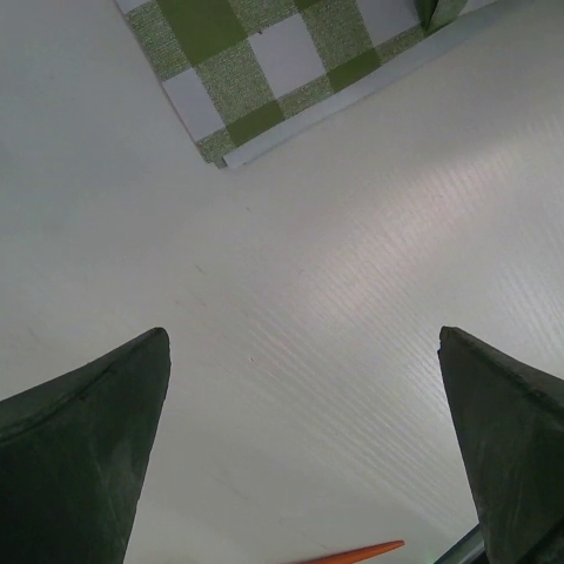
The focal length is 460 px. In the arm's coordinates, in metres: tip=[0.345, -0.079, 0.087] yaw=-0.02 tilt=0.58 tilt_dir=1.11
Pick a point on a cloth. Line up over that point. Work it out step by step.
Cloth: at (242, 65)
Spot straight below the gripper: (263, 268)
Offset right in the image ≈ -0.004 m
Offset up in the image ≈ 0.088 m
Image right, in the arm's axes = (cos(yaw), sin(yaw)) = (cos(-0.02), sin(-0.02)) = (1.000, -0.020)
Image up, in the arm's axes = (-sin(yaw), cos(yaw)) = (0.020, 1.000)
Move = offset right · image right + offset up · image up = -0.004 · (1.000, -0.020) + 0.088 · (0.020, 1.000) = (-0.002, 0.088) m
New position = tip + move = (0.345, -0.079) + (-0.002, 0.088) = (0.343, 0.009) m
Distance to move = √((-0.002)² + 0.088²) = 0.088 m
Lined up already (within 0.02 m)? 0.088 ≥ 0.02, so no
